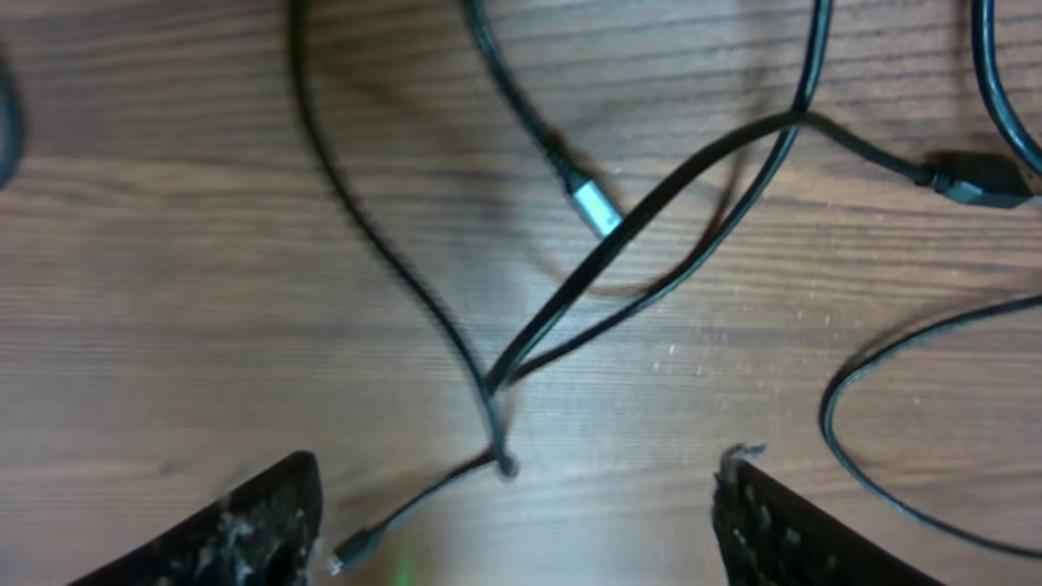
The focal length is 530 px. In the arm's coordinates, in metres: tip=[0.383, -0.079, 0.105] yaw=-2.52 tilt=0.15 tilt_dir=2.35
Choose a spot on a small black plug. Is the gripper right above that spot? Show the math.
Small black plug: at (979, 179)
Spot straight below the gripper: (514, 212)
Error right in the picture ~ 0.154 m
Error up in the picture ~ 0.016 m
Picture right, in the arm's axes = (cos(yaw), sin(yaw)) = (cos(-2.52), sin(-2.52)) = (-0.813, -0.582)
Picture up, in the arm's axes = (-sin(yaw), cos(yaw)) = (0.582, -0.813)
Move = error right * picture right + error up * picture up = 0.154 * (-0.813, -0.582) + 0.016 * (0.582, -0.813) = (-0.116, -0.103) m
Goal = tip + move = (0.383, -0.079) + (-0.116, -0.103) = (0.267, -0.182) m
Length of the move = sqrt((-0.116)**2 + (-0.103)**2) = 0.155 m
Lined up (within 0.02 m)? 0.155 >= 0.02, so no
